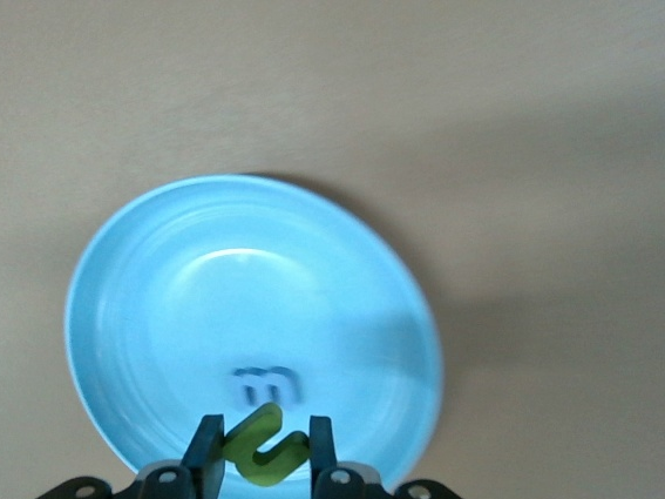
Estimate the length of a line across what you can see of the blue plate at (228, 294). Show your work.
Physical span ≈ 19.2 cm
Edge pixels: (66, 314), (436, 340)
Span in pixels = √((436 − 66)² + (340 − 314)²) = 371 px
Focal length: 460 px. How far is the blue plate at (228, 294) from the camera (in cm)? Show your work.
Distance = focal length × physical span ÷ span in pixels = 460 × 19.2 ÷ 371 = 23.8 cm
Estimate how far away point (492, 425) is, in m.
0.242
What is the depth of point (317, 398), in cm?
25.3
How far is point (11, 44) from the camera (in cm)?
23.4
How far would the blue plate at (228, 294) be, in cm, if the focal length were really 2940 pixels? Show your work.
Distance = focal length × physical span ÷ span in pixels = 2940 × 19.2 ÷ 371 = 152.2 cm
